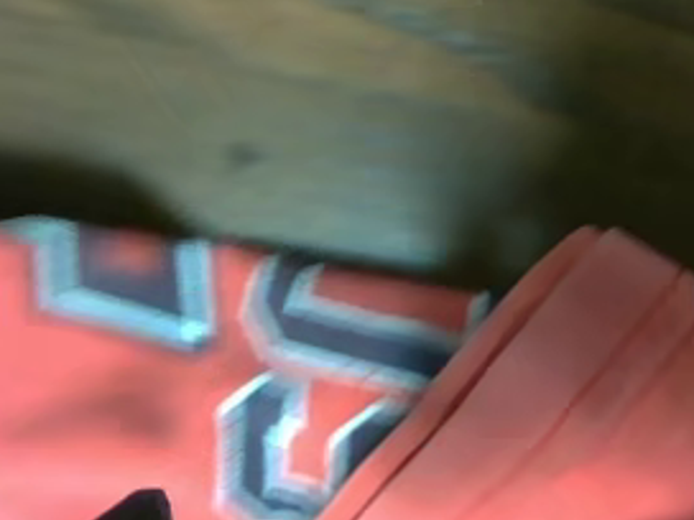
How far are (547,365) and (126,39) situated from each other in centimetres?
9.7

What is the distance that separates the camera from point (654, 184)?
0.134 m

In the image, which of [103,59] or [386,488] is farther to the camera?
[103,59]

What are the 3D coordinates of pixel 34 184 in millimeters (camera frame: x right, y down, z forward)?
(-60, -15, 168)

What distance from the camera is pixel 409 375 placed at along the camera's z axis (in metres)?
0.140

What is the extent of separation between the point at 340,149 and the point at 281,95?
0.014m

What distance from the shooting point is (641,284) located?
0.430 feet

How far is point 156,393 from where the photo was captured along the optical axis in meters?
0.151

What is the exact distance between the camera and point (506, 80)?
13.9 centimetres

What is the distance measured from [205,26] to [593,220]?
0.256 feet

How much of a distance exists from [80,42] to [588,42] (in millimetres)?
94

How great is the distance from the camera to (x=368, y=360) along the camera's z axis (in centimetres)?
14.2

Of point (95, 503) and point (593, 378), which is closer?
point (593, 378)

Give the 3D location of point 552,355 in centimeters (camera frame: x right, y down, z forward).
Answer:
(3.4, 1.6, 13.2)

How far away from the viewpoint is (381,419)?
0.142m

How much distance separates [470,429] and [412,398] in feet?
0.038

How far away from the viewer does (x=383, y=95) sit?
5.73 inches

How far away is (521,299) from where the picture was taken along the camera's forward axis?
13.6 centimetres

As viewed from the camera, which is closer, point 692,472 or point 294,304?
point 692,472

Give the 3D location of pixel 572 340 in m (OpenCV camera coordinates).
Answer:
(0.037, 0.013, 0.132)

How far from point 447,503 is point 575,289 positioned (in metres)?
0.041
